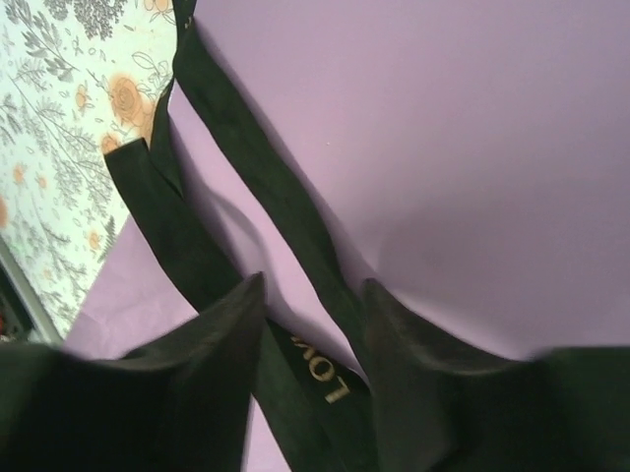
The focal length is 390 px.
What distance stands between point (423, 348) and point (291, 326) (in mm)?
104

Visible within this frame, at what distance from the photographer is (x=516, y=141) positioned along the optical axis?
0.364ft

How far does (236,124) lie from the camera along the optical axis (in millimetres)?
155

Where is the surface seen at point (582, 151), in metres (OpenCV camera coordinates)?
(0.072, -0.022, 0.104)

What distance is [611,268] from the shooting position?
0.110m

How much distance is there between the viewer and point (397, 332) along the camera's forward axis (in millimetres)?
89

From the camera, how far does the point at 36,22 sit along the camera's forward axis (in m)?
0.285

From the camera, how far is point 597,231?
0.356 ft

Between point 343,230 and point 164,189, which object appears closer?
point 343,230

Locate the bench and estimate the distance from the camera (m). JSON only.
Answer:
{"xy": [69, 128], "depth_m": 0.293}

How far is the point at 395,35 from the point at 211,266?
12.2cm

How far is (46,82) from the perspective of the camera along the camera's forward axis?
295 mm

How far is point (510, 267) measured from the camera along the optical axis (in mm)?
123

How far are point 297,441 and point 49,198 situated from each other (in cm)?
29.9

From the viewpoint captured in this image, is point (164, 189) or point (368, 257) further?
point (164, 189)

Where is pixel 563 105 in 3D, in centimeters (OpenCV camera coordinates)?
(6.6, -3.5, 10.3)

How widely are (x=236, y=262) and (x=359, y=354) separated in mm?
69

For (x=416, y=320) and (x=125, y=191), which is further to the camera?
(x=125, y=191)
